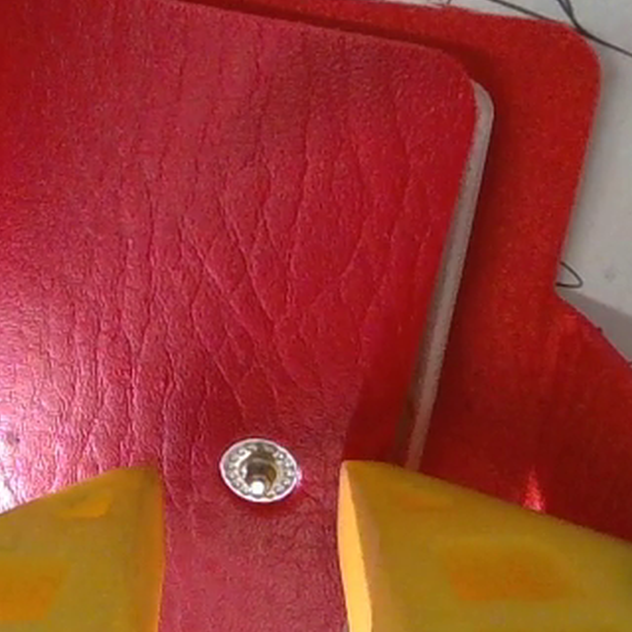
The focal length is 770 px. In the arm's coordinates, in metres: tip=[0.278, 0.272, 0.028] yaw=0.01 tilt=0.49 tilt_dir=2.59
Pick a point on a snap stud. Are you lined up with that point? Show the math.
Snap stud: at (259, 469)
Where the gripper would land: (261, 491)
Offset right in the image: about 0.000 m
Offset up in the image: about 0.003 m
Image right, in the arm's axes = (cos(yaw), sin(yaw)) = (cos(0.01), sin(0.01)) = (1.000, 0.010)
Image up, in the arm's axes = (-sin(yaw), cos(yaw)) = (-0.010, 1.000)
Move = offset right * image right + offset up * image up = 0.000 * (1.000, 0.010) + 0.003 * (-0.010, 1.000) = (0.000, 0.003) m
Target = tip + move = (0.278, 0.272) + (0.000, 0.003) = (0.278, 0.275) m
Length of the move = sqrt(0.000^2 + 0.003^2) = 0.003 m
Lined up (within 0.02 m)? 0.003 < 0.02, so yes
